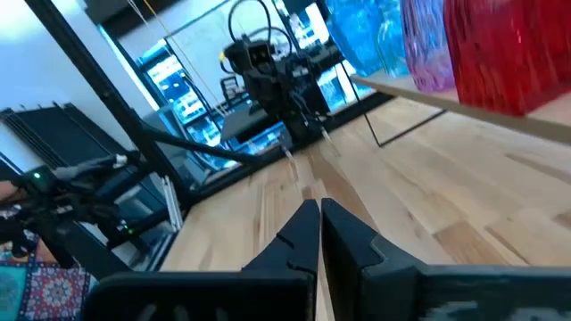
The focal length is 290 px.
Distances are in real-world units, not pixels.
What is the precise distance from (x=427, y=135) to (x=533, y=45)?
35.9 centimetres

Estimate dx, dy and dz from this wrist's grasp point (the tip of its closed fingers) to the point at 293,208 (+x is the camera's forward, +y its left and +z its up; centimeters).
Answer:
(40.0, 0.6, -6.5)

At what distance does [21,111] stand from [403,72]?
133.37 inches

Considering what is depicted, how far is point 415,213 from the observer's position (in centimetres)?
34.8

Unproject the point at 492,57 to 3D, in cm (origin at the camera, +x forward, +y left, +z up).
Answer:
(16.1, -11.4, 5.8)

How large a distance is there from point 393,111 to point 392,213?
357 mm

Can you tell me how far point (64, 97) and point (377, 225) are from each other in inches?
145.29

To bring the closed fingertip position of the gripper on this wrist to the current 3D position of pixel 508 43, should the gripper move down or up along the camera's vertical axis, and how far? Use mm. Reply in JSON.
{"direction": "up", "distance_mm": 81}

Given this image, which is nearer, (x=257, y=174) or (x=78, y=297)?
(x=257, y=174)

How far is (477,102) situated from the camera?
7.40 inches

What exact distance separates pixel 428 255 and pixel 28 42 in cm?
389.2

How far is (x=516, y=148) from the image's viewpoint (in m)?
0.355

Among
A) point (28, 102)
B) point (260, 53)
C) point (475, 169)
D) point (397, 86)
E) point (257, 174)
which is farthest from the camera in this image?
point (28, 102)

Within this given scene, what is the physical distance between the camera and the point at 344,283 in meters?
0.072

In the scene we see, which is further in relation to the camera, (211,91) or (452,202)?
(211,91)

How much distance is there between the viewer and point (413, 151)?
18.64 inches

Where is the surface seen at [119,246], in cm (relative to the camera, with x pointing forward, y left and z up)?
(83.8, 50.1, -25.1)

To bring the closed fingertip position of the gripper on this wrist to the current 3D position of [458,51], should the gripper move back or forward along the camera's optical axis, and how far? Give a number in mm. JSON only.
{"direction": "forward", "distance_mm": 74}

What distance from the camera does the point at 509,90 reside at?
15.8 centimetres

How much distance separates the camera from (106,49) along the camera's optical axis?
10.302 feet

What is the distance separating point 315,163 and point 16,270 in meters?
2.352

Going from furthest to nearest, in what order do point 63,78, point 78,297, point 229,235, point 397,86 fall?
point 63,78 → point 78,297 → point 229,235 → point 397,86

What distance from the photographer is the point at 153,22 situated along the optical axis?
3147 mm

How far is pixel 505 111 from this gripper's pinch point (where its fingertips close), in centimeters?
13.8

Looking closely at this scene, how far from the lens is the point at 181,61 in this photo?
327.1 centimetres

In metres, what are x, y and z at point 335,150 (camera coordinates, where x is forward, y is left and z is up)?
(0.640, -0.098, 0.023)
